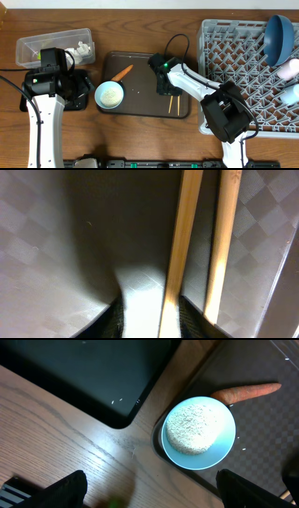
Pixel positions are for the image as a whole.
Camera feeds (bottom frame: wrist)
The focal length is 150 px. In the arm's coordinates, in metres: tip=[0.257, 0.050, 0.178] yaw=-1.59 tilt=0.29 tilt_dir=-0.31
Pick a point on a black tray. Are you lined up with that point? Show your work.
Black tray: at (94, 377)
Going straight down, the gripper lands at: (141, 424)
Error right in the picture ≈ -0.082 m
Error up in the picture ≈ 0.082 m
Picture right, in the arm's axes = (cos(yaw), sin(yaw)) = (cos(-1.59), sin(-1.59)) = (-0.019, -1.000)
Picture up, in the arm's axes = (-sin(yaw), cos(yaw)) = (1.000, -0.019)
Move = error right × picture right + error up × picture up = -0.082 × (-0.019, -1.000) + 0.082 × (1.000, -0.019) = (0.084, 0.080) m
Target = tip + move = (0.257, 0.050) + (0.084, 0.080) = (0.341, 0.130) m
Distance to move = √(0.084² + 0.080²) = 0.116 m
Lined up (within 0.02 m)? 0.116 ≥ 0.02, so no
